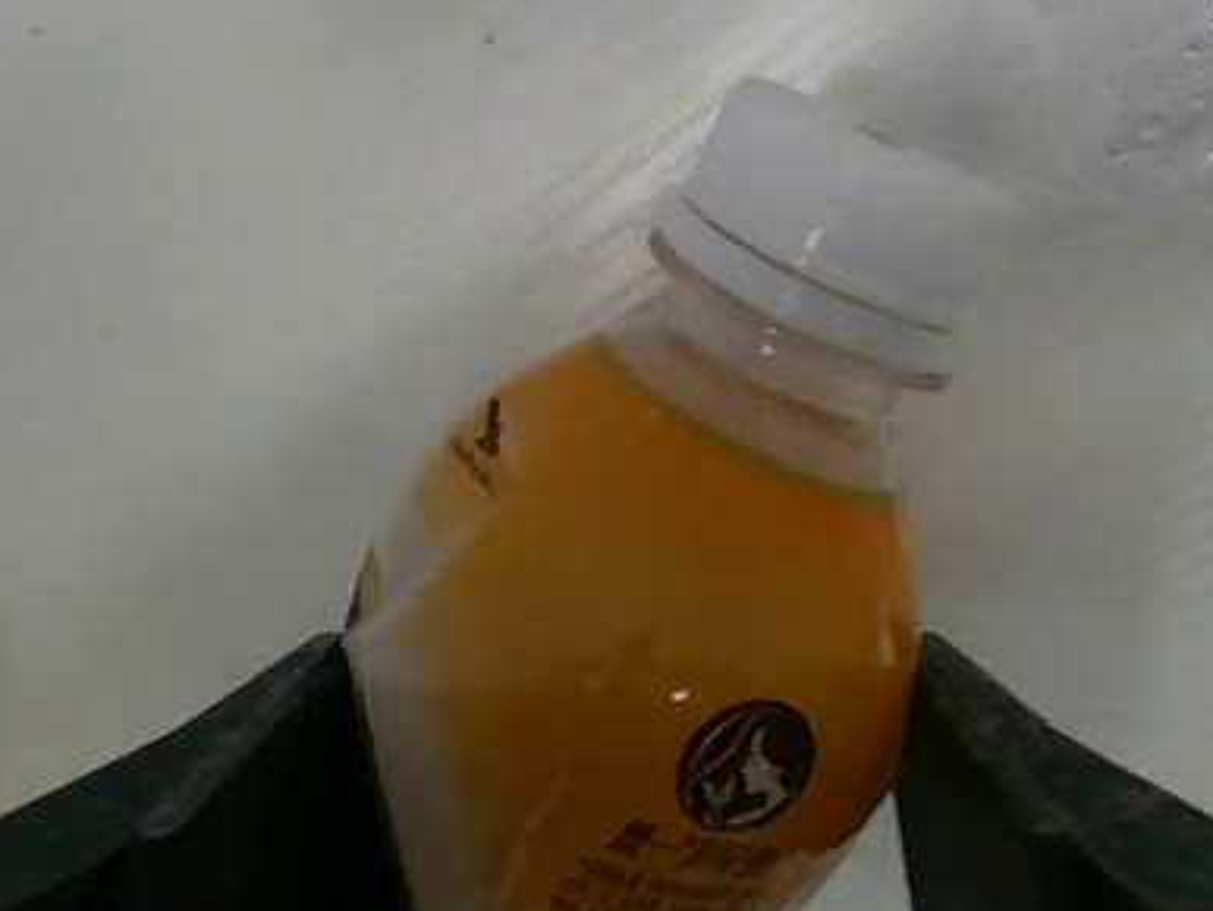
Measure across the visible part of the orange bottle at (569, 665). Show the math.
True size: about 5.5 cm
Opposite edges: (351, 619), (904, 736)
Size in pixels = sqrt((904 - 351)^2 + (736 - 619)^2) = 565 px
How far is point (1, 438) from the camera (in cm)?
18.8
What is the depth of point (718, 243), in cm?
10.9
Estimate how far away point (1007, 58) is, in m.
0.14
